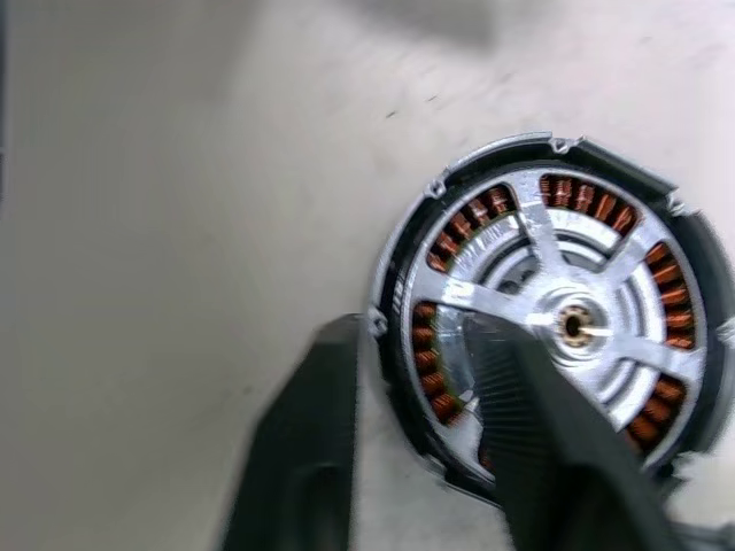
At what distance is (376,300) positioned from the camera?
0.118m

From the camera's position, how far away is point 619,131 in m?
0.143

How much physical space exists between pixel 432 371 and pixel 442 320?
1.2 centimetres

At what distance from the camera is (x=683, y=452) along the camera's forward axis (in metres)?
0.116

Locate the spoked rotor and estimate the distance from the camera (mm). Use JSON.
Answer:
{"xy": [574, 323], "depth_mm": 109}

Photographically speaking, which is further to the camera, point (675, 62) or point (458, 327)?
point (675, 62)

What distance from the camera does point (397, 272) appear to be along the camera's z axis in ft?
0.361

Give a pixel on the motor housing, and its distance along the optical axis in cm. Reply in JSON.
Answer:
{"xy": [402, 246], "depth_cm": 11.3}

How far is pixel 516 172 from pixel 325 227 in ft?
0.169

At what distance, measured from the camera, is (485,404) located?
88 mm

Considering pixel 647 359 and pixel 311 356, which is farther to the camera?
pixel 647 359

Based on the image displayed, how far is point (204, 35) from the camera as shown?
12.7cm

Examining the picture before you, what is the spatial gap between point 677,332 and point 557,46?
94mm

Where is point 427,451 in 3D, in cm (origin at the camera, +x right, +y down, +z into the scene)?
(1.5, 4.0, 10.6)

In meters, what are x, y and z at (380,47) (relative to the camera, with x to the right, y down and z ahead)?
(0.005, -0.069, 0.134)

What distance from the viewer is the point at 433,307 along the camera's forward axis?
0.108m

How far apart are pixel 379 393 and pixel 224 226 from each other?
0.200ft

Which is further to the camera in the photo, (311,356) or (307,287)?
(307,287)

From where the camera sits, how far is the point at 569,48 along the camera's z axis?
14.4 centimetres
